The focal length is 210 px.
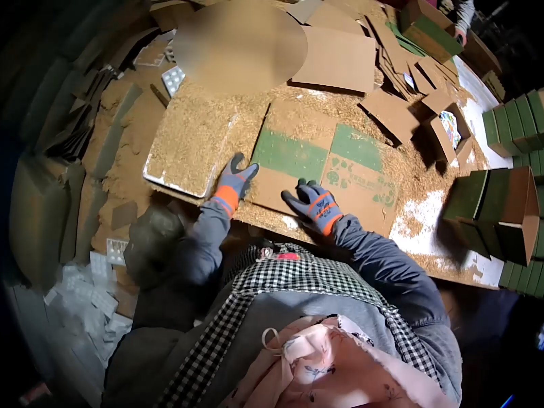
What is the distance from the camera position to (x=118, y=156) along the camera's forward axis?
111.2 centimetres

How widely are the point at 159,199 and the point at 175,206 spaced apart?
0.492ft

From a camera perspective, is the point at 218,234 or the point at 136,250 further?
the point at 136,250

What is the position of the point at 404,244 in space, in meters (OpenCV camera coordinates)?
(0.426, 0.133, 0.564)

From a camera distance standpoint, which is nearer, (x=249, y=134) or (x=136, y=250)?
(x=249, y=134)

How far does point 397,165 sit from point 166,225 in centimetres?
114.0

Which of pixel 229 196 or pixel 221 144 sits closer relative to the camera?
pixel 229 196

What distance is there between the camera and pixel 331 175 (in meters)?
0.514

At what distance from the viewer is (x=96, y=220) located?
1.082 meters

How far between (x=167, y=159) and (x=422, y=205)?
776 millimetres

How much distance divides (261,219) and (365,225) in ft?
0.918

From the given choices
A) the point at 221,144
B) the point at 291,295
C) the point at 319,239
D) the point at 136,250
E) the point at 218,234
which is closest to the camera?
the point at 291,295

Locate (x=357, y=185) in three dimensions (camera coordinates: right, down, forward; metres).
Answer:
(0.227, -0.048, 0.521)

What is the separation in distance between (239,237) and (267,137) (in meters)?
0.792

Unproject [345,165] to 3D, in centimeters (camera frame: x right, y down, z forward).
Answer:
(19.3, -9.9, 51.7)

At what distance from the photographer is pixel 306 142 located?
50.6 cm

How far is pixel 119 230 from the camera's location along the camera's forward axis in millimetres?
1126

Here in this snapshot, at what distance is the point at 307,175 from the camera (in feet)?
1.669

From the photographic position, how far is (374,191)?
52.4 cm

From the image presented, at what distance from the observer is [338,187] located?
51.7 cm

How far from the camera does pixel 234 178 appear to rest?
1.309 ft

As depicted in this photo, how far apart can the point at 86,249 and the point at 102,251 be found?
13.9 centimetres

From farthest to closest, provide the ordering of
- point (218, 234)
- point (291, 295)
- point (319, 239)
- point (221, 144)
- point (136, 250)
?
point (136, 250), point (319, 239), point (221, 144), point (218, 234), point (291, 295)
